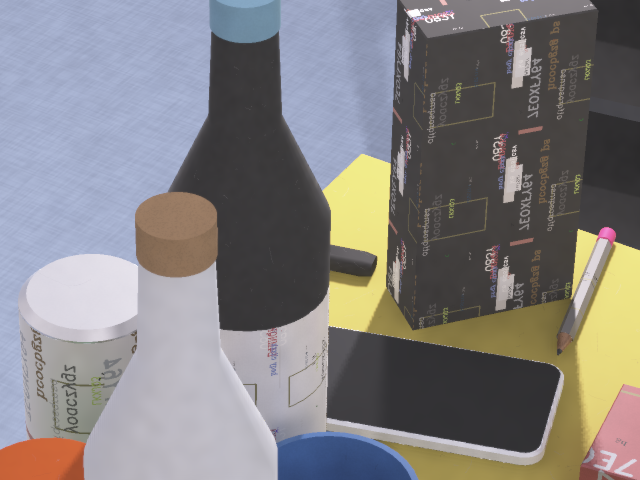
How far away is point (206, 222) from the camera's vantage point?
3.076ft

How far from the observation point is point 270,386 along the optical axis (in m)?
1.15

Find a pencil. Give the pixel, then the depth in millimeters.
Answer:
[585,288], 1393 millimeters

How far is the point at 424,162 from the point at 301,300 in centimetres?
20.0

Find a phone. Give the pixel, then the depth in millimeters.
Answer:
(440, 396), 1318 millimeters

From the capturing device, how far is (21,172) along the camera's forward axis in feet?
9.03

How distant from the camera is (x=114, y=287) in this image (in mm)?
1200

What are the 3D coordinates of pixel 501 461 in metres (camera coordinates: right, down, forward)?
(0.091, 0.111, 1.288)

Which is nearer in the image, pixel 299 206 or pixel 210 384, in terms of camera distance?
pixel 210 384

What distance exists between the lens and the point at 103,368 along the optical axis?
1184 mm

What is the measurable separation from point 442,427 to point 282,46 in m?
1.70

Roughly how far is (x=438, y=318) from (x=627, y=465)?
165 mm

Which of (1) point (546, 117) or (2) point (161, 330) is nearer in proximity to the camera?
(2) point (161, 330)

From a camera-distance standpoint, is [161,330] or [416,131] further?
[416,131]

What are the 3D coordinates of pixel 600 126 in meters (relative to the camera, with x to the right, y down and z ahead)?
(0.276, -0.112, 2.543)

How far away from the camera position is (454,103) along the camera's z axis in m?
1.29

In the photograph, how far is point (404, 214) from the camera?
1350 millimetres

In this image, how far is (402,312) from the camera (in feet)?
4.54

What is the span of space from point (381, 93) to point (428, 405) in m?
1.60
